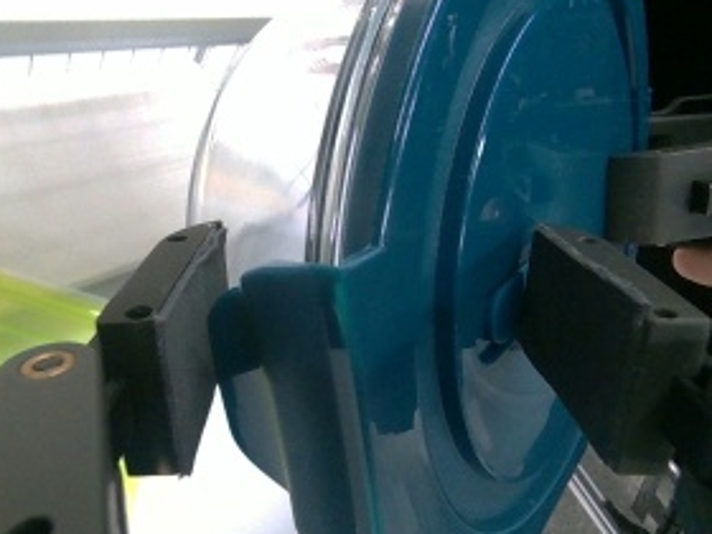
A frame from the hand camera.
The spot at pixel [520, 283] is how far from the spot at pixel [90, 255]? I need it in millimeters. Digits only.
294

What's nearer the camera in this picture, the spot at pixel [52, 194] or the spot at pixel [486, 423]?
spot at pixel [486, 423]

Can you tell me which is farther away, the spot at pixel [90, 255] or the spot at pixel [75, 359]?
spot at pixel [90, 255]

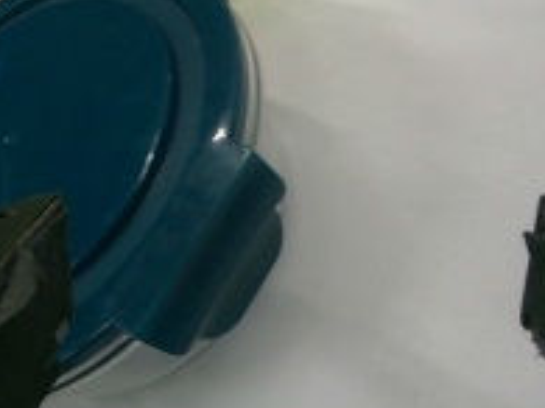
The spot at pixel [336, 361] is how far from the spot at pixel [205, 306]? I need it in millimeters. Digits only.
56

What's nearer the camera in this picture, the spot at pixel [336, 361] or the spot at pixel [347, 20]?
spot at pixel [336, 361]

Can you tell me which is farther away, the spot at pixel [93, 76] or the spot at pixel [205, 306]?
spot at pixel [93, 76]

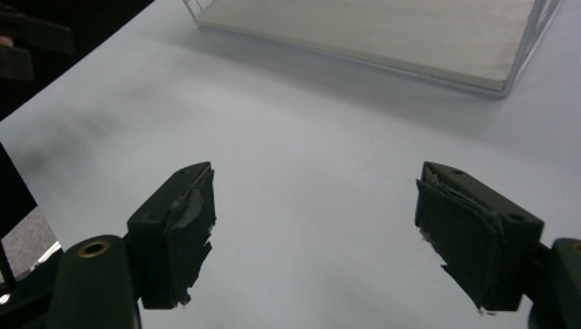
The spot at pixel [235, 192] is how far from the spot at pixel [44, 250]? I need it in millimeters. Digits only.
1408

What's nearer the camera in this picture, the spot at pixel [318, 184] or the spot at pixel [60, 187]?
spot at pixel [318, 184]

Can you tell me which is farther away, the spot at pixel [463, 180] or the spot at pixel [459, 126]?
spot at pixel [459, 126]

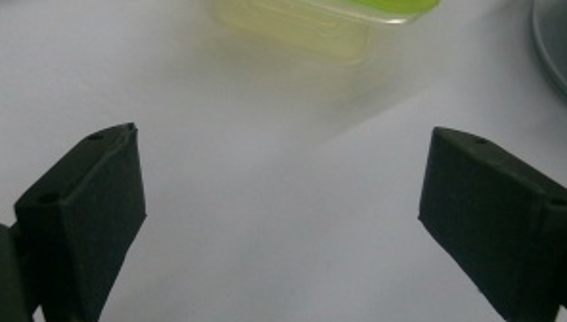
The spot at pixel [516, 288] is how far from the spot at pixel [370, 106]? I need it in millimeters. Digits only.
126

What's nearer the camera in this picture, the spot at pixel [370, 106] or the spot at pixel [483, 259]?
spot at pixel [483, 259]

Can you tell me which is farther away, the spot at pixel [462, 50] or the spot at pixel [431, 261]?
spot at pixel [462, 50]

